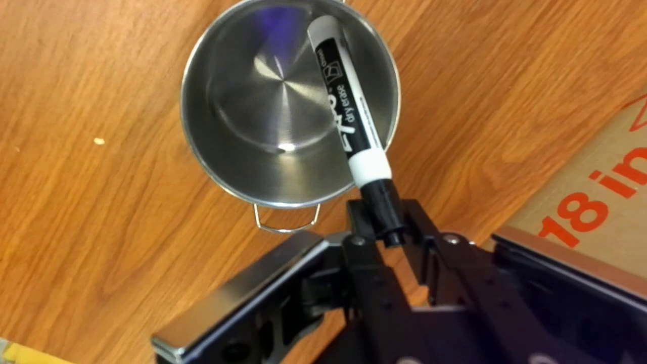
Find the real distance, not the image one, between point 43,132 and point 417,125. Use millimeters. 229
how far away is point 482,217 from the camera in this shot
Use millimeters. 275
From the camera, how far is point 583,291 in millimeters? 103
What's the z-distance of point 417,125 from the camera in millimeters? 241
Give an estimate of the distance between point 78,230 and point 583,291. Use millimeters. 280
